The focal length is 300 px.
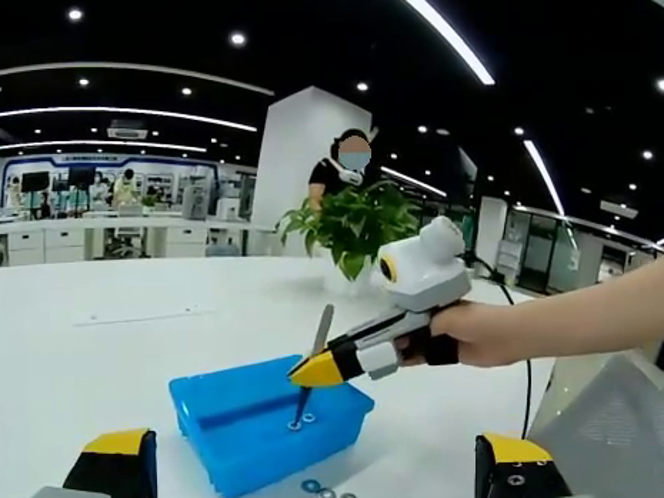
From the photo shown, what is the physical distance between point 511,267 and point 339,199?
5.477 meters

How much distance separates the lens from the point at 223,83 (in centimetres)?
315.2

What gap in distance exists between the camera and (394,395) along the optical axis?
36.7cm

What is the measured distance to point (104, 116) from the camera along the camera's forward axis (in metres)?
3.578

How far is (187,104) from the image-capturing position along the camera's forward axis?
3850 mm

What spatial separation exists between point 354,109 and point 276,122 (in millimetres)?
933

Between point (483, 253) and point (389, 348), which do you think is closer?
point (389, 348)

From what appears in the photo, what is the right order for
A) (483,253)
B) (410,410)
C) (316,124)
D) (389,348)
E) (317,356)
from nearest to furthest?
(389,348) → (317,356) → (410,410) → (316,124) → (483,253)

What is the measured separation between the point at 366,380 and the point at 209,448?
0.276 meters

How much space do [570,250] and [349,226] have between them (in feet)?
18.261

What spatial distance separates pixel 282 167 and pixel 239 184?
95.68 inches

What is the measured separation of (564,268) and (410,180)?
3300 mm

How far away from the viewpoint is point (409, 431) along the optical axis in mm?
290

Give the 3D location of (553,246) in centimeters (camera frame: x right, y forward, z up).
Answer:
(410.6, 450.9, 20.7)

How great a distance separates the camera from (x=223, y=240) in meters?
3.881

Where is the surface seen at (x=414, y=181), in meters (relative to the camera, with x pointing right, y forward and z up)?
(1.347, 4.725, 1.118)

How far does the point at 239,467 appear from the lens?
162 mm

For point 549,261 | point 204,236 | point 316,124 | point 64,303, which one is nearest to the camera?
point 64,303

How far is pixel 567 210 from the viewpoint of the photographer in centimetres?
408.8

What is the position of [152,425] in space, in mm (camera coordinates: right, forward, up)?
(-183, 225, -173)

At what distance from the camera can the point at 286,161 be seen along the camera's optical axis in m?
3.133

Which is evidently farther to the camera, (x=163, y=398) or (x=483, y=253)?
(x=483, y=253)

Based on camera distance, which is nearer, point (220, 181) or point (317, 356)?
point (317, 356)
